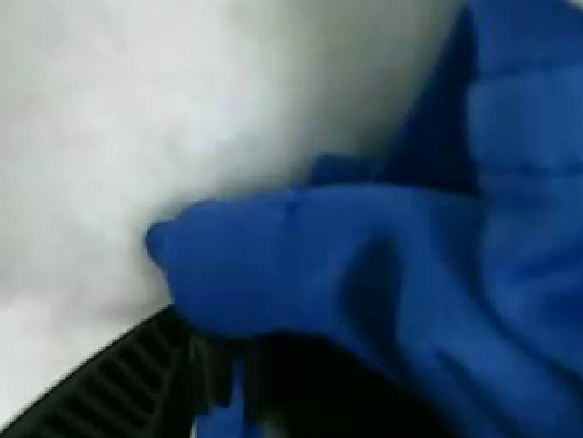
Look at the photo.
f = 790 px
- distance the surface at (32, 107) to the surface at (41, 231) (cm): 2.4
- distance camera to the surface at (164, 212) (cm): 13.5
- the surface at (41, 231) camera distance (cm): 13.8
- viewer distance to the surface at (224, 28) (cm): 11.7
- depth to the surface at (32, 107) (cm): 12.5
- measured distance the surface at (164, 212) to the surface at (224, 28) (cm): 3.5
